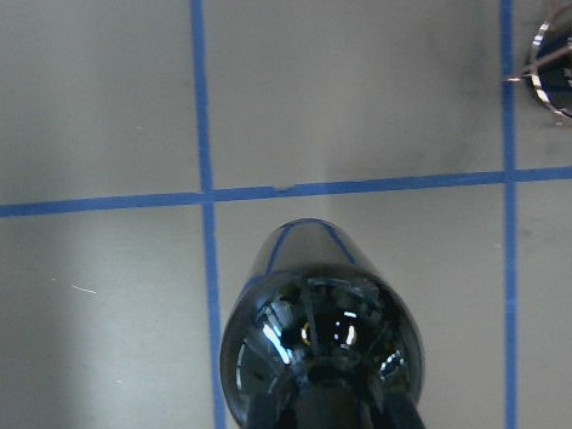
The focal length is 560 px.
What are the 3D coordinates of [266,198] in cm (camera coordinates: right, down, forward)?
(-1.6, -1.3, 45.7)

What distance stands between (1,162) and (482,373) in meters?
0.434

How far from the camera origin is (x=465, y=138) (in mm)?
451

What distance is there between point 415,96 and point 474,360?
8.85 inches

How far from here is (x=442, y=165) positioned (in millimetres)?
453

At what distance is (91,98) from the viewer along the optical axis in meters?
0.452

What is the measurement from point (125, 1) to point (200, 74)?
8.2 centimetres

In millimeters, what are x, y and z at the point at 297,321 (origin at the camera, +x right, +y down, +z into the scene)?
(4, 34, 177)

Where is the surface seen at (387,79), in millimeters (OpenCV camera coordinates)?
(81, -108, 448)

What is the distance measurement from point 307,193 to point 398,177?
0.246 ft

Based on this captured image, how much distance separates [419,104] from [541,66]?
0.095m

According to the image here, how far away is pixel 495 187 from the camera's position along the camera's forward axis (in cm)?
45.4

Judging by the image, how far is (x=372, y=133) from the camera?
0.452 meters

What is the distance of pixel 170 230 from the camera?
18.12 inches

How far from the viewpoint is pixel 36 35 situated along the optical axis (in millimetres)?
448

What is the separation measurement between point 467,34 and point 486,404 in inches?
12.03

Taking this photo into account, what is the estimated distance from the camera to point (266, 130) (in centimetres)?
45.3

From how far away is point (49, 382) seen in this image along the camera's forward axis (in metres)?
0.472
